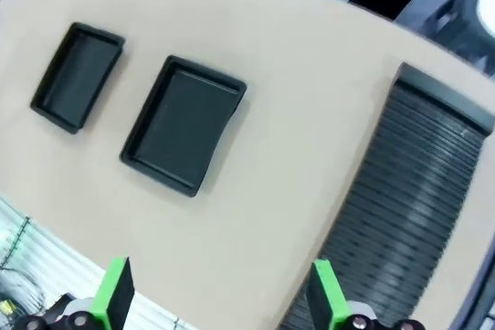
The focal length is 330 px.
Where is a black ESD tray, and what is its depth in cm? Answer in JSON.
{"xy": [192, 102], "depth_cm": 51.1}
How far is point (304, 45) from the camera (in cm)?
47.8
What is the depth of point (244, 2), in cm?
50.3
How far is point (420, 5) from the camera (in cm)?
123.7
